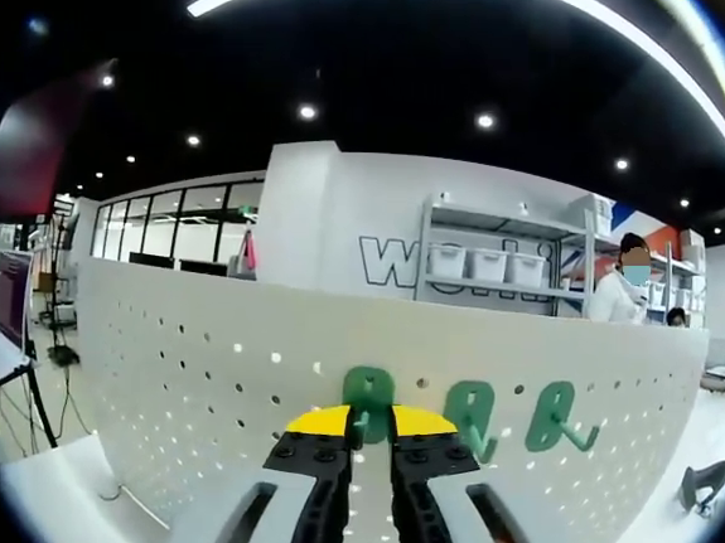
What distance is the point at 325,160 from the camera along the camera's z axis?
2506 mm

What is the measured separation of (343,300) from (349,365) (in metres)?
0.03

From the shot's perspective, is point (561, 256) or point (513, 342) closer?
point (513, 342)

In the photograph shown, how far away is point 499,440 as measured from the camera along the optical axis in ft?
0.35

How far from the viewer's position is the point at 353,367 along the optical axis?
124mm

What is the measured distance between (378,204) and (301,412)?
263.3 cm

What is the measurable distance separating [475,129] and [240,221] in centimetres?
319.7

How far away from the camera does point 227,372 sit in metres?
0.14

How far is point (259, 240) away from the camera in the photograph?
2.53 meters

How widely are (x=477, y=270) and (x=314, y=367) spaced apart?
1977 mm

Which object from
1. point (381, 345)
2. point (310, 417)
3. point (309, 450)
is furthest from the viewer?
point (381, 345)

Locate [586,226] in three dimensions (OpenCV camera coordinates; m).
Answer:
(1.923, -0.420, 1.672)

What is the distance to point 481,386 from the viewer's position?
0.11 meters

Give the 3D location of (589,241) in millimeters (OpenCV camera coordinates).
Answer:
(1917, -285, 1647)

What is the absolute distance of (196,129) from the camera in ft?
9.20

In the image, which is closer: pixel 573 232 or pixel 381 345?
pixel 381 345

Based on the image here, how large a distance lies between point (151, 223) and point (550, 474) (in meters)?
5.67

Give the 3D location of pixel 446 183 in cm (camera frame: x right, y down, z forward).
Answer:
(86.3, -91.9, 255.6)

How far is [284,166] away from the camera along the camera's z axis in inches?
101.40

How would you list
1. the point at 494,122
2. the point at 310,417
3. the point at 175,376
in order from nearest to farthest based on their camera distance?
the point at 310,417
the point at 175,376
the point at 494,122

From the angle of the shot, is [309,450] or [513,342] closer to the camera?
[309,450]

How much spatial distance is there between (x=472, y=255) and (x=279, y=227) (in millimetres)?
1782

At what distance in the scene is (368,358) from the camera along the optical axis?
0.405 ft
